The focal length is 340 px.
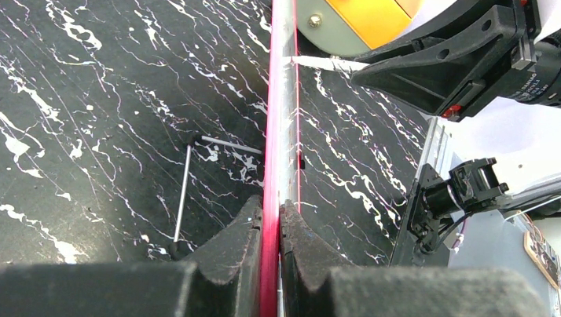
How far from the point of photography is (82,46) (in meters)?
0.39

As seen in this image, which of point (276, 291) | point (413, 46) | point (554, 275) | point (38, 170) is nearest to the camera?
point (276, 291)

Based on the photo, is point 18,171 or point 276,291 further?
point 18,171

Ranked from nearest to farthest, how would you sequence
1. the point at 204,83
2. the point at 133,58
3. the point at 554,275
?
the point at 133,58 → the point at 204,83 → the point at 554,275

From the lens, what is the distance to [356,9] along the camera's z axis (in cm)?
56.5

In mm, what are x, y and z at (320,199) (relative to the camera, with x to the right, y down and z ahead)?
(60, 62, 507)

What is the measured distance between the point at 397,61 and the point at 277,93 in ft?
0.54

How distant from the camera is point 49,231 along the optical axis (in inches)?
11.51

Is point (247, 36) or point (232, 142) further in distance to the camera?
point (247, 36)

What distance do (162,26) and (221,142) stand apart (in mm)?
186

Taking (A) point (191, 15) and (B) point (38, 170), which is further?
(A) point (191, 15)

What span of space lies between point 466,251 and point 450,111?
1.683 ft

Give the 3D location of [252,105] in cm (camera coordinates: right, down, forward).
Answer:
(-4.1, -7.9, 50.7)

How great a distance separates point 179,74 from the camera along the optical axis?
0.45 metres

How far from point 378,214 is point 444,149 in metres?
0.37

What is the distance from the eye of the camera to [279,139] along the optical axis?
0.460 ft

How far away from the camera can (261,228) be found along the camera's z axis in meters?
0.11

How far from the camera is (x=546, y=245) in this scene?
3.110ft

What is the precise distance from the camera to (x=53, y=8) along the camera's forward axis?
38.4 centimetres

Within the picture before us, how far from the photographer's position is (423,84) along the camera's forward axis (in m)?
0.28

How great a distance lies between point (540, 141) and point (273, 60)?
876mm

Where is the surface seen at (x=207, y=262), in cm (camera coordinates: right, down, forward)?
(-1.7, 2.4, 7.8)

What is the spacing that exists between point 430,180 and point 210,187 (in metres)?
0.50
